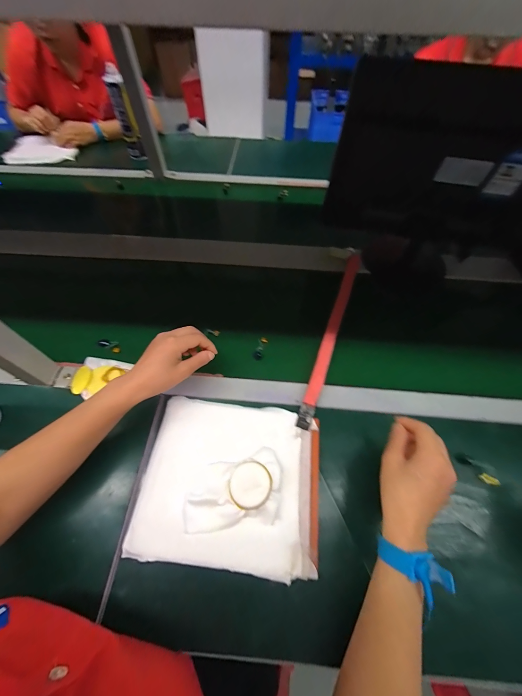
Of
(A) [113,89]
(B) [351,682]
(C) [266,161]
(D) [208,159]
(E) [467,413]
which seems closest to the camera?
(B) [351,682]

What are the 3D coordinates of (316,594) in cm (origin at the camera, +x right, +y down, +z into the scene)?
(6.6, 29.2, 31.2)

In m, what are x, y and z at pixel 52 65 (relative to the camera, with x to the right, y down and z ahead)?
(-0.737, -0.995, 0.928)

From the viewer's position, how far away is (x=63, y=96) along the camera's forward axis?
1.014 metres

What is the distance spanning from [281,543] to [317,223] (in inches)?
26.37

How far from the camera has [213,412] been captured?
0.436 m

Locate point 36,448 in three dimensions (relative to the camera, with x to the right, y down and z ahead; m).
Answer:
(-0.281, 0.125, 0.329)

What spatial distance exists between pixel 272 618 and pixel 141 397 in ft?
1.013

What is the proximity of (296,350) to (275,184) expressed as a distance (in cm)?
64.5

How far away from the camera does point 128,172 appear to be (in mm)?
902

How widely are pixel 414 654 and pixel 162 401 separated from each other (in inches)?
16.63

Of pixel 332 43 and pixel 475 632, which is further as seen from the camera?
pixel 332 43

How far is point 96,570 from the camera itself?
0.333 metres

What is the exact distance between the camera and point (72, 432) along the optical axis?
0.336m

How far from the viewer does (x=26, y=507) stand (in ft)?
1.039

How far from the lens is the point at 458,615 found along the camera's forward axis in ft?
1.043

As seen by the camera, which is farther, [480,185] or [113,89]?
[113,89]

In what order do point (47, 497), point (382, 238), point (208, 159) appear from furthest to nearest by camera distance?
point (208, 159), point (382, 238), point (47, 497)

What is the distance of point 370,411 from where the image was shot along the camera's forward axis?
443 millimetres

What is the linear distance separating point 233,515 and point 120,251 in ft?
2.179

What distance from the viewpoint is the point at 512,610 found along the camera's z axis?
0.310 metres

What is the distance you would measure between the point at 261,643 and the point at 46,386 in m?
0.489

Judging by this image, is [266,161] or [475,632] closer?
[475,632]
